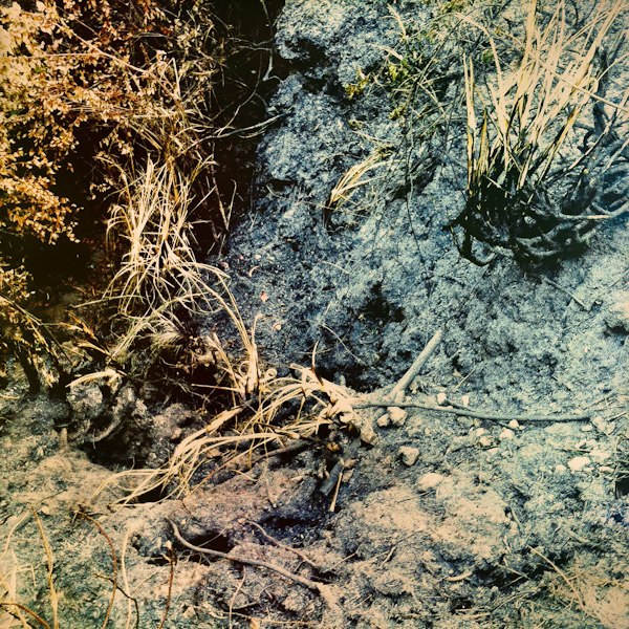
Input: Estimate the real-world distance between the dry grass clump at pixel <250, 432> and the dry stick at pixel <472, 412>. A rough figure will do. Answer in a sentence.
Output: My estimate is 0.41 metres.
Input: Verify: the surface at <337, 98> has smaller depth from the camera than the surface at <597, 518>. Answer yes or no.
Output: no
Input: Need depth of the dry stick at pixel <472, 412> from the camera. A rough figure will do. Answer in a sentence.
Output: It's about 0.85 metres away.
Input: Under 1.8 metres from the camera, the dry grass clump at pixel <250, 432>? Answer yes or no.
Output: yes
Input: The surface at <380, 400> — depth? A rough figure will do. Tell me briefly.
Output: Somewhere near 0.89 metres.
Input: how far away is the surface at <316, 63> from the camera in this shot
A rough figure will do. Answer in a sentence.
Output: It's roughly 0.99 metres from the lens.
